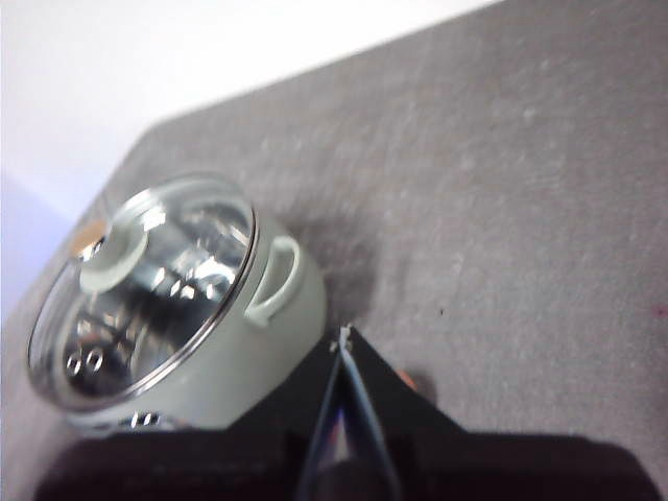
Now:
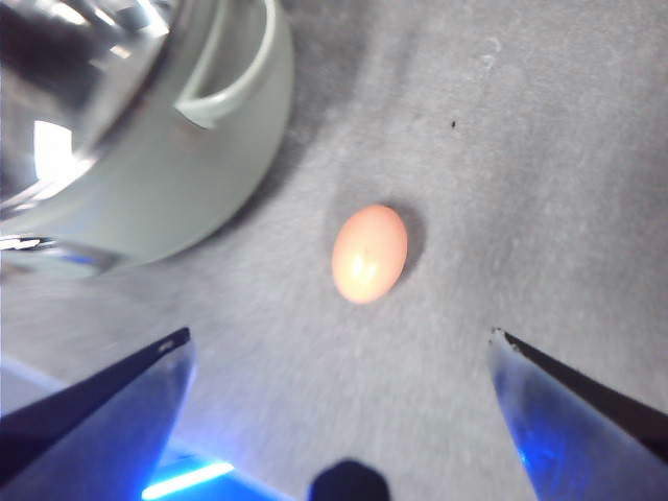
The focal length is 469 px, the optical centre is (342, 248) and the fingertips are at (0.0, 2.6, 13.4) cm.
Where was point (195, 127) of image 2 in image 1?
[255, 326]
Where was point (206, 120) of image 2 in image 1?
[261, 319]
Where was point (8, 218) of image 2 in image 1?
[131, 400]
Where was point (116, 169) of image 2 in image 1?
[206, 357]
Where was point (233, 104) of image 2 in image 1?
[278, 304]
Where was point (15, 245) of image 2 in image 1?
[133, 419]
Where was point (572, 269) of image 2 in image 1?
[554, 397]
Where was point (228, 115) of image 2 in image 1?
[276, 313]
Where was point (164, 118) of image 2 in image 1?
[236, 321]
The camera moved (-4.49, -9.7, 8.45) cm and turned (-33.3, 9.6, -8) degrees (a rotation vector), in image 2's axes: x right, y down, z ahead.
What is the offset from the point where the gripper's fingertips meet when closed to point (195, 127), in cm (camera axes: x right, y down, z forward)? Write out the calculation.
In image 1: (255, 326)
Lens distortion: small
With the camera's turn undone = (255, 326) rotated by (33.3, -9.6, 8) degrees = (166, 15)
Disparity in y = 15 − 127 = -112 px
Pixels from centre = 15 − 248 = -233 px
Depth = (focal length × move down − pixels from centre × move ahead) / disparity = (469 × (-9.7) − (-233) × 8.45) / (-112) = (-4549.3 − (-1968.85)) / (-112) = -2580.45 / (-112) = 23.0 cm
Right of the camera = (x − centre x) × depth / focal length = (195 − 342) × 23.0 / 469 = -7.2 cm
Down from the camera = (y − centre y) × depth / focal length = (127 − 248) × 23.0 / 469 = -5.9 cm
From the fingertips = (right, down, depth) − fingertips = (-7.2, -5.9, 23.0) − (0.0, 2.6, 13.4) = (-7.2, -8.5, 9.6) cm
If I closed now, would that point be between the fingertips? no
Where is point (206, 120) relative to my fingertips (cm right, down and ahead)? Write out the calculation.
In image 1: (261, 319)
Lens distortion: small
With the camera's turn undone = (261, 319) rotated by (33.3, -9.6, 8) degrees = (173, 8)
Disparity in y = 8 − 120 = -112 px
Pixels from centre = 8 − 248 = -240 px
Depth = (focal length × move down − pixels from centre × move ahead) / disparity = (469 × (-9.7) − (-240) × 8.45) / (-112) = (-4549.3 − (-2028)) / (-112) = -2521.3 / (-112) = 22.5 cm
Right of the camera = (x − centre x) × depth / focal length = (206 − 342) × 22.5 / 469 = -6.5 cm
Down from the camera = (y − centre y) × depth / focal length = (120 − 248) × 22.5 / 469 = -6.1 cm
From the fingertips = (right, down, depth) − fingertips = (-6.5, -6.1, 22.5) − (0.0, 2.6, 13.4) = (-6.5, -8.7, 9.1) cm
If I closed now, would that point be between the fingertips? no
